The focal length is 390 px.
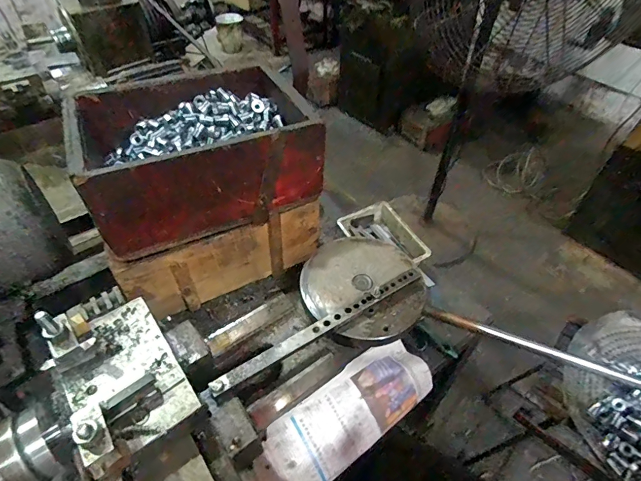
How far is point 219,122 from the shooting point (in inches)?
25.87

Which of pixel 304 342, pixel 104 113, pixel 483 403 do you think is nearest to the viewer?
pixel 304 342

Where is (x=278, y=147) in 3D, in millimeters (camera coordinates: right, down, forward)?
(-62, -136, 574)

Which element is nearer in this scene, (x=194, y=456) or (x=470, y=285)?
(x=194, y=456)

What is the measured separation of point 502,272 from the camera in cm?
168.0

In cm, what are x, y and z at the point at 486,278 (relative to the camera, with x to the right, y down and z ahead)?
(68.4, 15.8, 161.0)

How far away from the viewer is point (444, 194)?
2.592m

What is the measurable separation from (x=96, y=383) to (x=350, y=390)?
0.342m

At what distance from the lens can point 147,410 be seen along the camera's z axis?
41.8 centimetres

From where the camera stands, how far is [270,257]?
0.733 meters

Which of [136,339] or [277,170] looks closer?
[136,339]

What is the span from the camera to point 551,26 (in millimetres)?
1088

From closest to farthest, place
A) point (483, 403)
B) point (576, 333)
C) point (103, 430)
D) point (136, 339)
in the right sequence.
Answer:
point (103, 430), point (136, 339), point (576, 333), point (483, 403)

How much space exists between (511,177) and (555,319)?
0.994 meters

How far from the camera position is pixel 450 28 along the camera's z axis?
1.836 m

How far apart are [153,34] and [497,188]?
189.8 centimetres

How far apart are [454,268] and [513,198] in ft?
3.017

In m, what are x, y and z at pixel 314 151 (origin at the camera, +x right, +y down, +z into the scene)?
(-0.010, -0.140, 0.616)

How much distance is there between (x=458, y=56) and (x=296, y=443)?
6.466 feet

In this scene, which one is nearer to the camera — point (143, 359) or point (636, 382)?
point (143, 359)

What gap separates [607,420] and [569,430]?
0.059 m

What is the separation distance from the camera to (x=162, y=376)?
44.2 centimetres

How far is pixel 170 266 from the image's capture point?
633 mm
